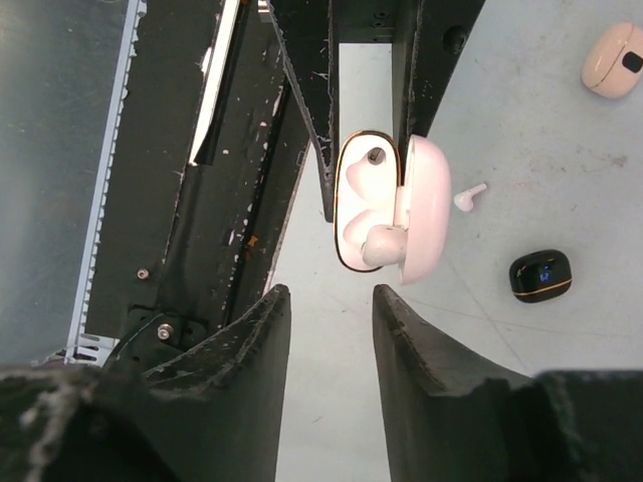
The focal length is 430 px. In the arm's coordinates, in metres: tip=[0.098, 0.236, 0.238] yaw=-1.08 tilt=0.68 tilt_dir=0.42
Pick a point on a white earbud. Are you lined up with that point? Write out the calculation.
White earbud: at (383, 250)
Going straight down, the gripper lands at: (318, 206)
Gap right in the picture ~ 0.019 m
Gap up in the picture ~ 0.014 m, after correcting for the viewing angle (in raw pixels, the point is below the landing spot)
Picture right, in the arm's axes = (cos(yaw), sin(yaw)) = (cos(-1.08), sin(-1.08)) = (0.471, -0.882)
Picture up, in the arm's axes = (-sin(yaw), cos(yaw)) = (0.882, 0.471)
Move = gap right * picture right + gap up * picture up = 0.019 * (0.471, -0.882) + 0.014 * (0.882, 0.471) = (0.021, -0.010) m
Goal = tip + move = (0.098, 0.236) + (0.021, -0.010) = (0.119, 0.226) m
Length of the move = sqrt(0.021**2 + (-0.010)**2) = 0.023 m
Lined up (within 0.02 m)? 0.023 >= 0.02, so no
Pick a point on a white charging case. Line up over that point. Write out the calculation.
White charging case: at (392, 196)
Going straight down, the gripper lands at: (318, 206)
Gap right in the picture ~ 0.024 m
Gap up in the picture ~ 0.032 m
Picture right, in the arm's axes = (cos(yaw), sin(yaw)) = (cos(-1.08), sin(-1.08)) = (0.471, -0.882)
Picture up, in the arm's axes = (-sin(yaw), cos(yaw)) = (0.882, 0.471)
Move = gap right * picture right + gap up * picture up = 0.024 * (0.471, -0.882) + 0.032 * (0.882, 0.471) = (0.040, -0.006) m
Goal = tip + move = (0.098, 0.236) + (0.040, -0.006) = (0.138, 0.230) m
Length of the move = sqrt(0.040**2 + (-0.006)**2) = 0.040 m
Lined up to begin with (within 0.02 m)? 0.040 >= 0.02, so no
